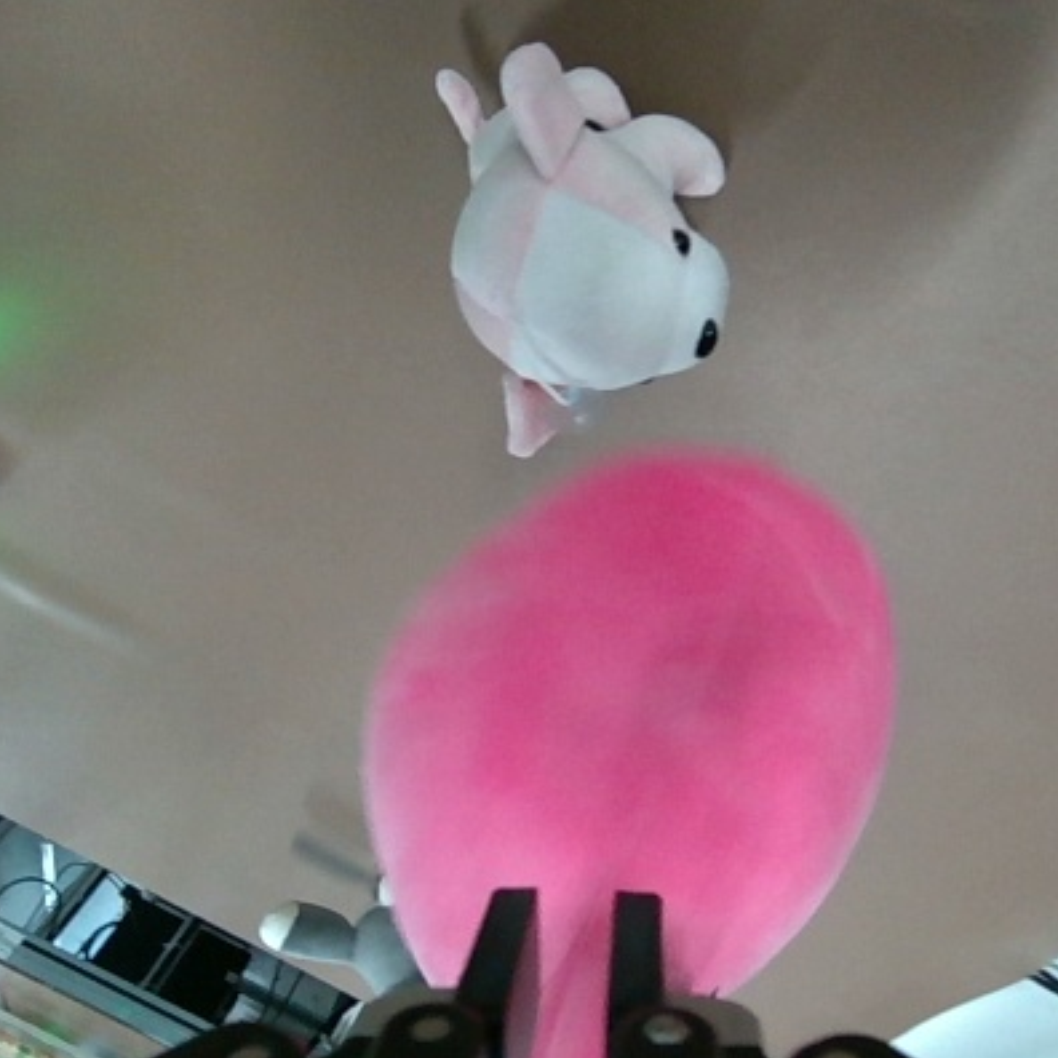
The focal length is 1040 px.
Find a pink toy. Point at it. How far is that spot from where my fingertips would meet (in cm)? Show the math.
Where the fingertips would meet: pixel (573, 998), depth ≈ 16.4 cm
Pink toy: pixel (586, 281), depth ≈ 36.7 cm
Ahead = object depth - fingertip depth = 36.7 - 16.4 = 20.3 cm
Right of the fingertips ≈ -0.8 cm
Down from the fingertips ≈ -17.7 cm
Straight-line distance = √(ahead² + right² + down²) = √(20.3² + (-0.8)² + (-17.7)²) = 26.9 cm
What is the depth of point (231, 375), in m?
0.698
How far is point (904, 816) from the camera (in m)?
0.776
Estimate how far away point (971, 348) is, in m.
0.515
